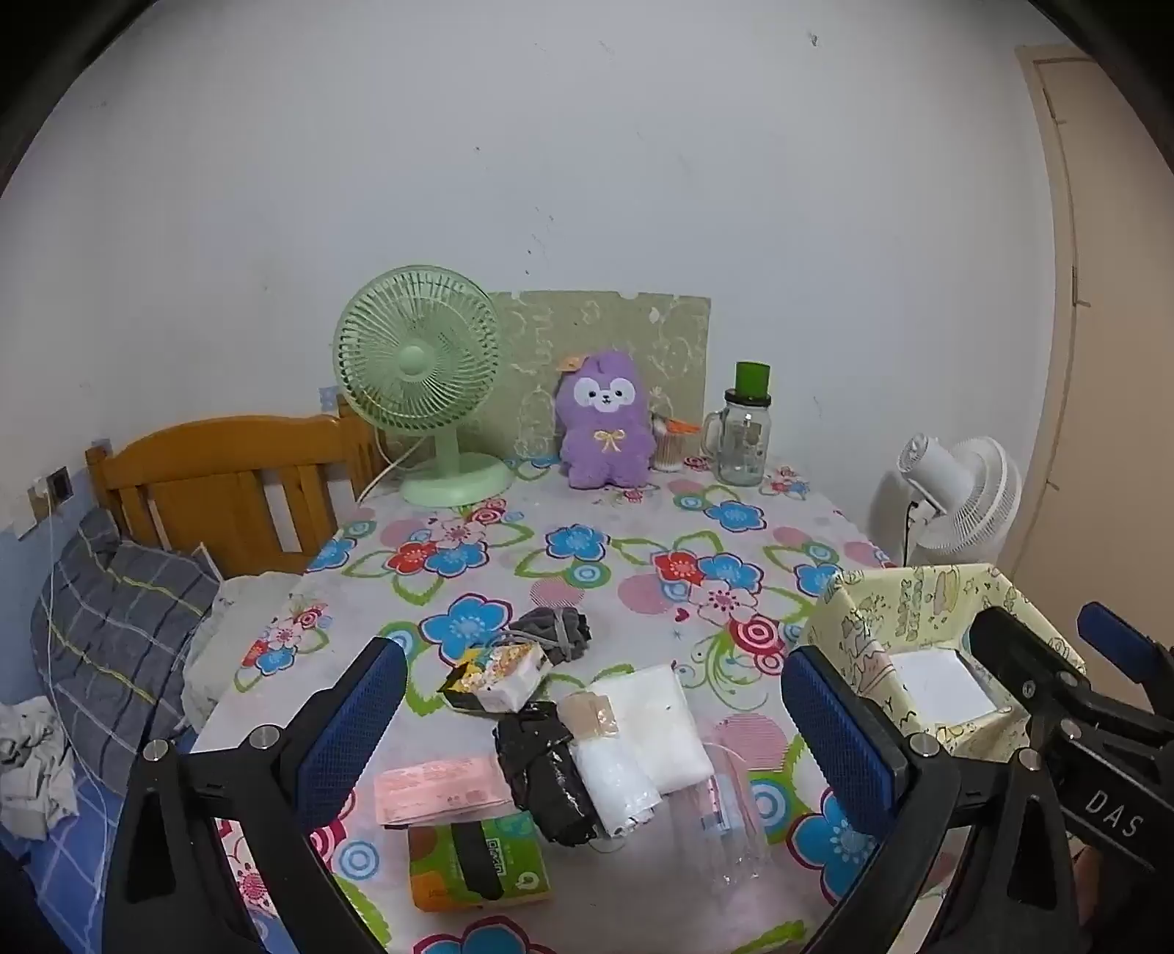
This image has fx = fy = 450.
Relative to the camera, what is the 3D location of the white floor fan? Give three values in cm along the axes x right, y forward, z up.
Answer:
(72.9, 63.7, 4.8)
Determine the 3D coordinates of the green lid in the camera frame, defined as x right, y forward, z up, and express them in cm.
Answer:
(23.2, 60.6, 19.4)
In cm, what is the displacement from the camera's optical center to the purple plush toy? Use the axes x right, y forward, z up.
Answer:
(1.4, 64.2, 16.0)
